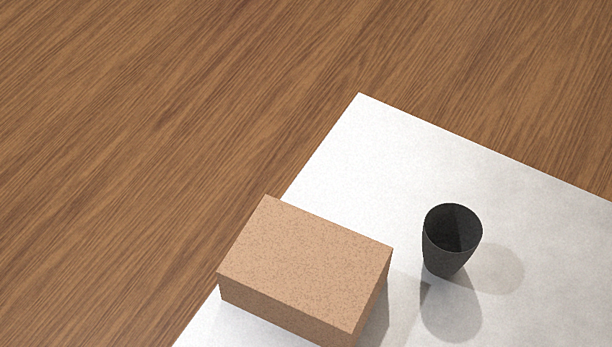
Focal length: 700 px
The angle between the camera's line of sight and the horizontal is 54°.
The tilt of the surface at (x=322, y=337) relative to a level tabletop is 90°.
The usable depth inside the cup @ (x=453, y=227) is 9.5 centimetres.
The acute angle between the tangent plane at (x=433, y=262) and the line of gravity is 9°.
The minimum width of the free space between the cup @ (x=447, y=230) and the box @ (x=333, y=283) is 4.9 centimetres.
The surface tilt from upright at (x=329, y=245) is 90°.
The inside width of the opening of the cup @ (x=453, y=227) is 8.3 centimetres.
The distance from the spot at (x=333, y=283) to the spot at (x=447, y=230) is 22.5 centimetres.
